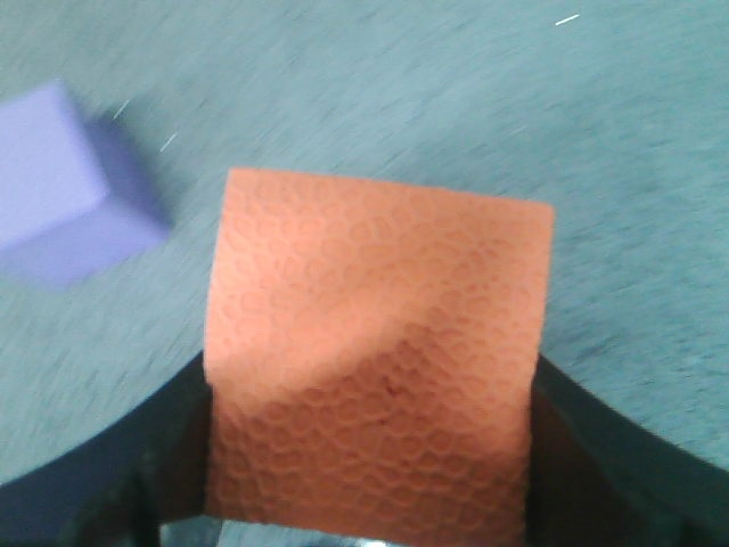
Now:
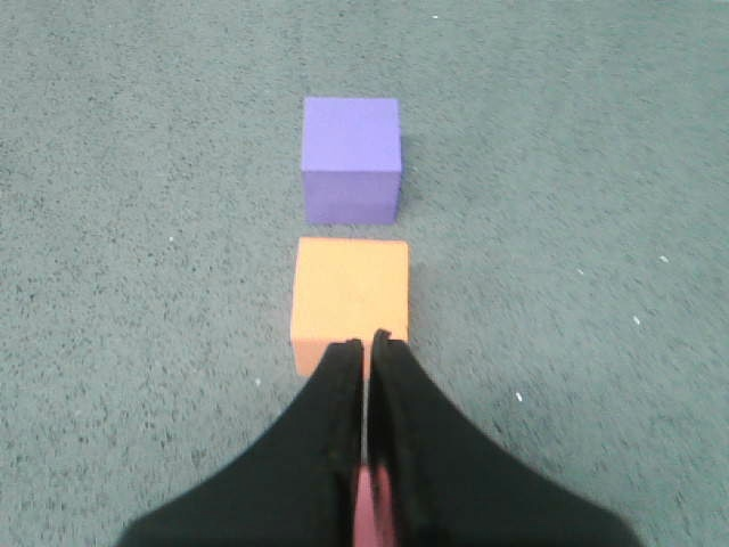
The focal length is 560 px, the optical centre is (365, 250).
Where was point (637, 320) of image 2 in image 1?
out of view
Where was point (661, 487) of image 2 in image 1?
out of view
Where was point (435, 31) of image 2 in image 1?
out of view
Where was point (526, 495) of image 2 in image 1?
on the gripper
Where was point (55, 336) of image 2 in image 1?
out of view
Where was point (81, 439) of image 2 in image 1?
out of view
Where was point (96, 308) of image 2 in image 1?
out of view
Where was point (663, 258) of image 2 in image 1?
out of view
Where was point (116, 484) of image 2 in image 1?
out of view
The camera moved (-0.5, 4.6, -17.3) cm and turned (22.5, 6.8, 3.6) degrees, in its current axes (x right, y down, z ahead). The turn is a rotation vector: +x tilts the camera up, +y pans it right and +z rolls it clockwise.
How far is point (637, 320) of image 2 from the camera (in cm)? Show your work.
Same point in image 1: out of view, so can't triangulate
Depth ≈ 35.4 cm
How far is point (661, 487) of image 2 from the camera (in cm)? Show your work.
Same point in image 1: out of view, so can't triangulate
Depth ≈ 30.4 cm
